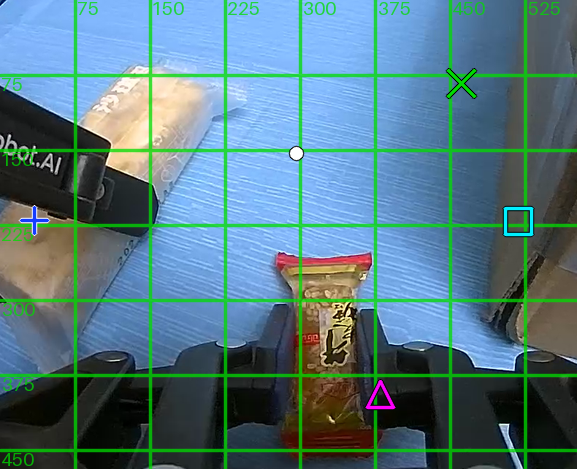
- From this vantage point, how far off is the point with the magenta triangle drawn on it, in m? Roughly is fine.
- 0.09 meters
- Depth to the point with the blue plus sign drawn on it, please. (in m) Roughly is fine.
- 0.17 meters
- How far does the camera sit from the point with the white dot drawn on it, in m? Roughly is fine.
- 0.22 meters
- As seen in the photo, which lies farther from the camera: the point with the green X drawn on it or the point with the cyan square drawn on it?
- The point with the green X drawn on it
